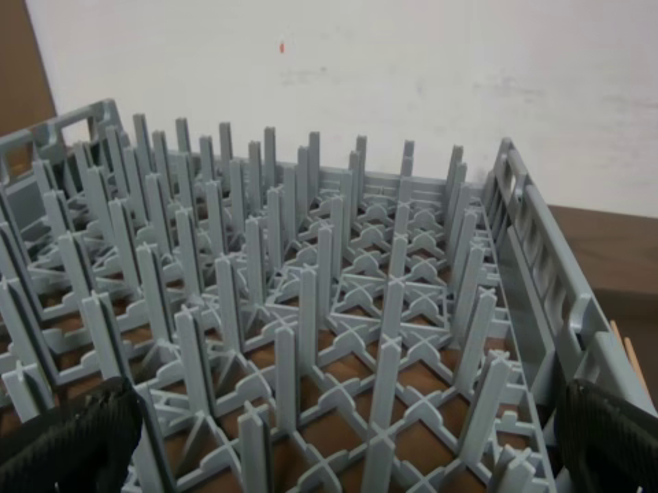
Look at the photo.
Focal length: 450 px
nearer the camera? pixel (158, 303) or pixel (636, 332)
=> pixel (158, 303)
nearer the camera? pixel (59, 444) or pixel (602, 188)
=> pixel (59, 444)
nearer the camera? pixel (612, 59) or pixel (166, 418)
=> pixel (166, 418)
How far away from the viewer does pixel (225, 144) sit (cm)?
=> 52.4 cm
